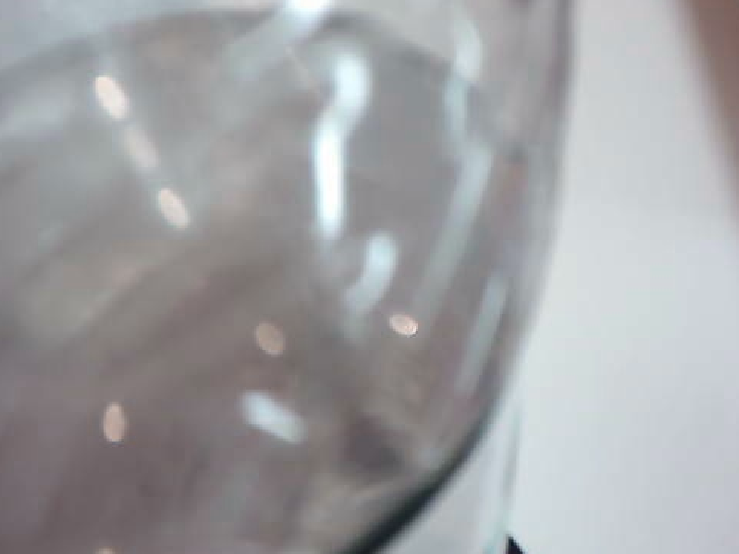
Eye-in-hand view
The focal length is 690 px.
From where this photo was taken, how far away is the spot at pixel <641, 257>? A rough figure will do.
The depth is 0.41 meters.
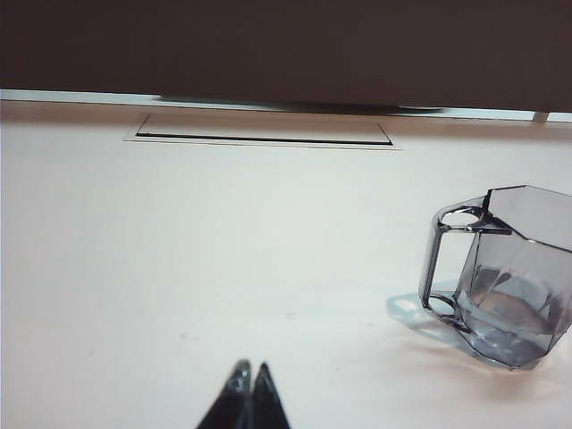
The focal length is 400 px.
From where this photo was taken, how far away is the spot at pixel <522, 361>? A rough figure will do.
The depth is 0.27 meters.
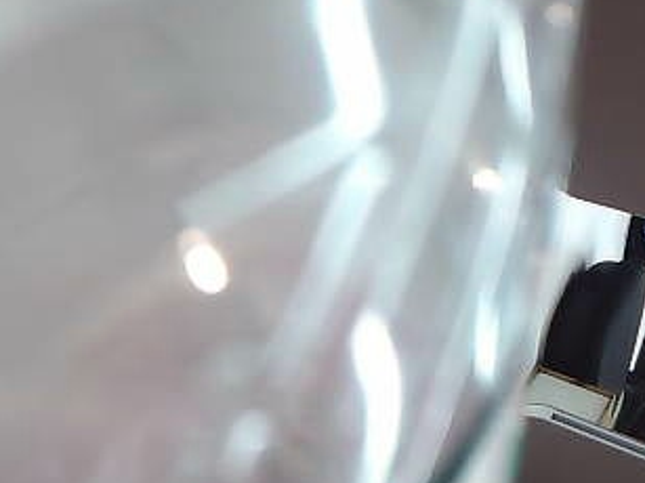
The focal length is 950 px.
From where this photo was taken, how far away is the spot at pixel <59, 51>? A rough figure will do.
The depth is 0.25 meters.
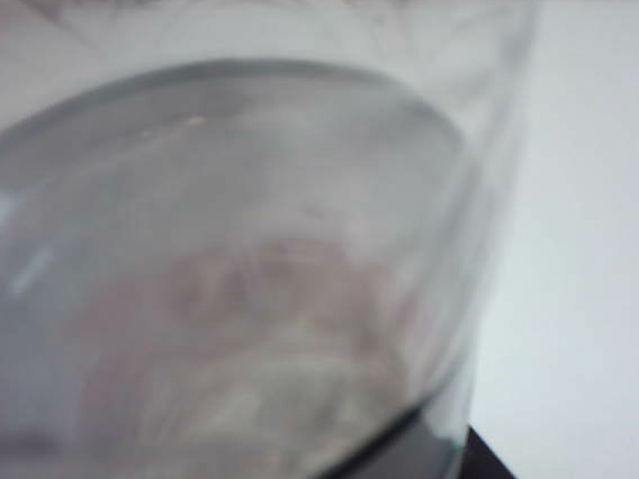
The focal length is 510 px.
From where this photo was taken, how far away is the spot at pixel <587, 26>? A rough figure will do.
The depth is 0.35 meters.
